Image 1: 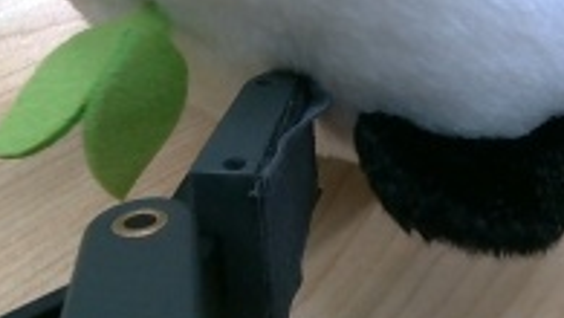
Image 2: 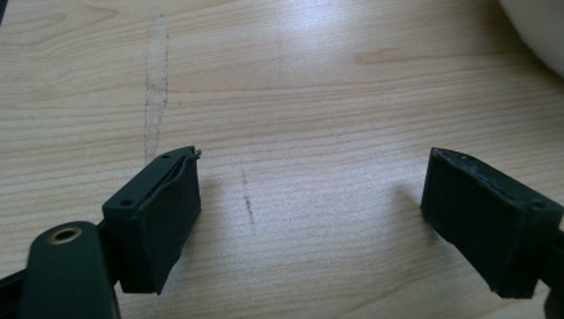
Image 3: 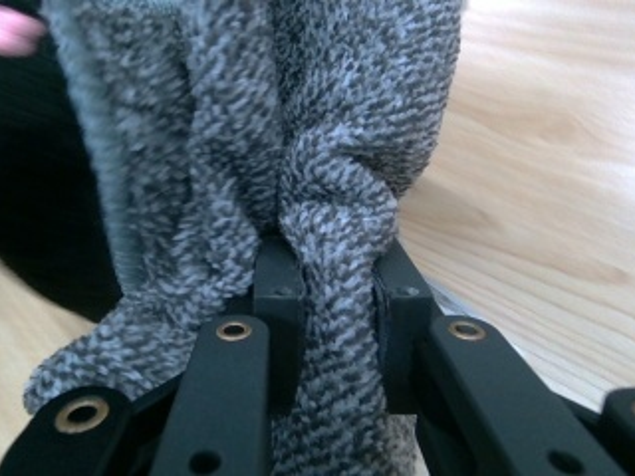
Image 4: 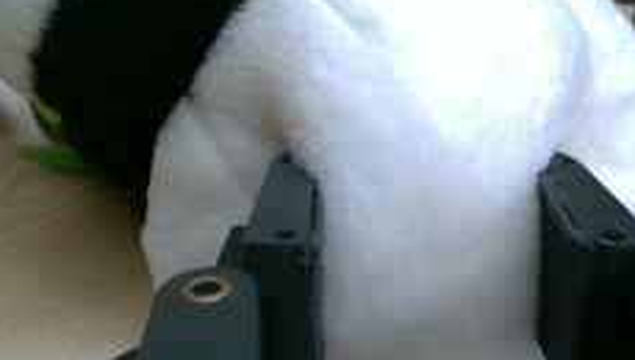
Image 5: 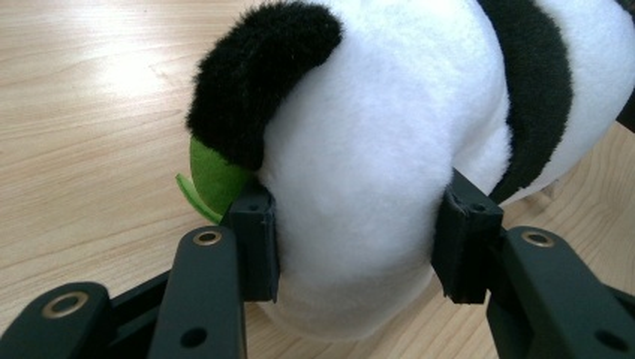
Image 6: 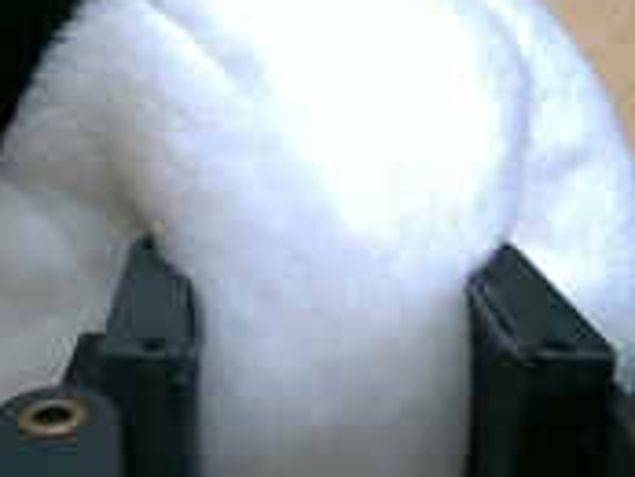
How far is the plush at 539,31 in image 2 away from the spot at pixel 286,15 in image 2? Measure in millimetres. Just about 110 mm.
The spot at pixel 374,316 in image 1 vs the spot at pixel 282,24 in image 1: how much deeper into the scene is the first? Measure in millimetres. That's about 42 mm.
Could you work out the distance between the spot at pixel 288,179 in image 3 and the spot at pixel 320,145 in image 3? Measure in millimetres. My estimate is 10 mm.
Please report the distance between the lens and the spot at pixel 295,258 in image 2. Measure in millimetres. The camera is 95 mm from the spot at pixel 295,258 in image 2.
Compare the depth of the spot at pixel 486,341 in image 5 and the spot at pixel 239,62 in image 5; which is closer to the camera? The spot at pixel 239,62 in image 5 sits closer.
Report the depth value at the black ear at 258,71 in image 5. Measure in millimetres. I'd estimate 72 mm.
